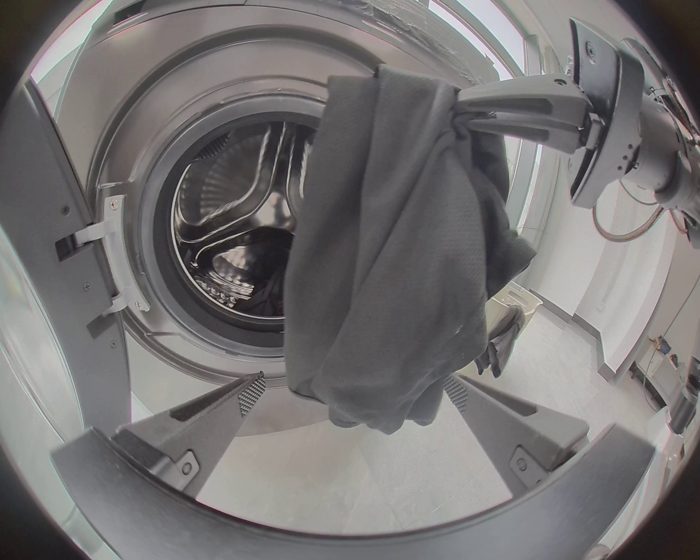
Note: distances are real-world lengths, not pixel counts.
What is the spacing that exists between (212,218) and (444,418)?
2.773 feet

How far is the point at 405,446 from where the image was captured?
0.387 metres

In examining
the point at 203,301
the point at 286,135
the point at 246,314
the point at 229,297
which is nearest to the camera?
the point at 203,301

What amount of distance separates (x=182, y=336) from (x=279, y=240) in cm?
32.9

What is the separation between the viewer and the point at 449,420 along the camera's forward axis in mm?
459

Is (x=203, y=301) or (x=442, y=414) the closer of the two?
(x=203, y=301)

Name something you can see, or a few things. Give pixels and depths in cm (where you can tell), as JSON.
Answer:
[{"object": "drum", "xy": [232, 220], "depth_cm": 38.6}, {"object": "dark garment", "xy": [387, 256]}]

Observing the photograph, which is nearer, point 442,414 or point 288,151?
point 288,151

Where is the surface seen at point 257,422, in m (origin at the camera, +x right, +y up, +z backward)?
(-0.198, -0.309, -0.319)

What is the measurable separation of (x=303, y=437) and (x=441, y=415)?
0.415m

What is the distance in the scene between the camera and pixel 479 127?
0.232 feet

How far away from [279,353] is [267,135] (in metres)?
0.445

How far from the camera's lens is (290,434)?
0.375 metres

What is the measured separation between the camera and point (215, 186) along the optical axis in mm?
342

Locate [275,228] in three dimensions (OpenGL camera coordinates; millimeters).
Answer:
(-183, 122, -436)

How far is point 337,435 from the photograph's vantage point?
39.6cm

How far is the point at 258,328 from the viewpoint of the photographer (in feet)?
0.924

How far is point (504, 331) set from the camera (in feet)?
1.535
